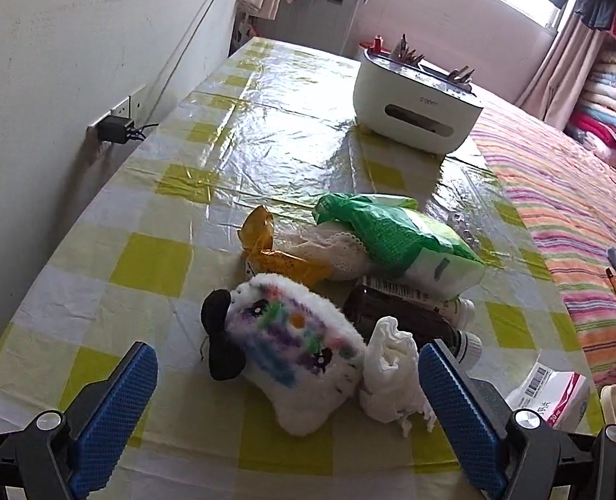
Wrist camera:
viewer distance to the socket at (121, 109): 67.4 cm
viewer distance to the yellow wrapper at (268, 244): 24.2 cm
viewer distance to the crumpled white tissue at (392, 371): 17.9 cm
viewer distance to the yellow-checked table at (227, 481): 16.5 cm
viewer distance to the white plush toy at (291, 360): 18.7 cm
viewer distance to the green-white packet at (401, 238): 24.7 cm
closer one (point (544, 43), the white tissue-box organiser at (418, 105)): the white tissue-box organiser at (418, 105)
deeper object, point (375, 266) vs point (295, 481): point (375, 266)
